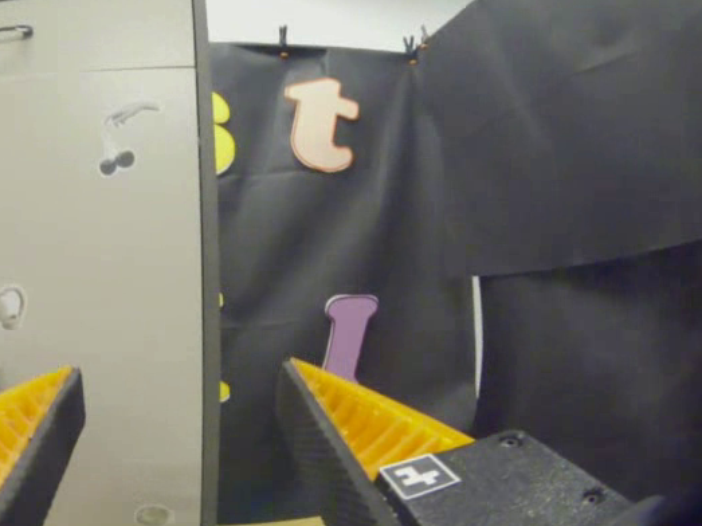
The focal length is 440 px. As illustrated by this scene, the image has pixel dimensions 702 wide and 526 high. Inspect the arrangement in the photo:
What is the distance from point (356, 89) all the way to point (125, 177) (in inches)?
35.36

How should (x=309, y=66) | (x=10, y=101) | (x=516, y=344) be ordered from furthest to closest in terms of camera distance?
(x=309, y=66) > (x=516, y=344) > (x=10, y=101)

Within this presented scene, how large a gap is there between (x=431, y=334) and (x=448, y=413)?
262 mm

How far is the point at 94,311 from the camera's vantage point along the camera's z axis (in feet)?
1.18

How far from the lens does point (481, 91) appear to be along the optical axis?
927 mm

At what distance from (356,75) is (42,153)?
3.205 feet

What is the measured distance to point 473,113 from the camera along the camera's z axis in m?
0.97

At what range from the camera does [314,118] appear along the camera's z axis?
1.06 metres

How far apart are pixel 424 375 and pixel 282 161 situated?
0.72 metres

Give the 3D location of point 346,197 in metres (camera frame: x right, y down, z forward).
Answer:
(-0.008, -0.180, 1.066)

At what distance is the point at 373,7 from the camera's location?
1.53m

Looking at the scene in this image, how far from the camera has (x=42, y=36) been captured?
33.1 cm

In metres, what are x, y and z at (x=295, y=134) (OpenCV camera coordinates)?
(-0.127, -0.361, 1.033)

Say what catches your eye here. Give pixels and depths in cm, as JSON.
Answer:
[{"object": "cabinet", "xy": [31, 285], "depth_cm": 33.4}]

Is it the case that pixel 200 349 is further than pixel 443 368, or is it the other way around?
pixel 443 368

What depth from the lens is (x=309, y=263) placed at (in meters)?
1.02

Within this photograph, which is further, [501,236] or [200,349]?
[501,236]

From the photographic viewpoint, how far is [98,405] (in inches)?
14.27
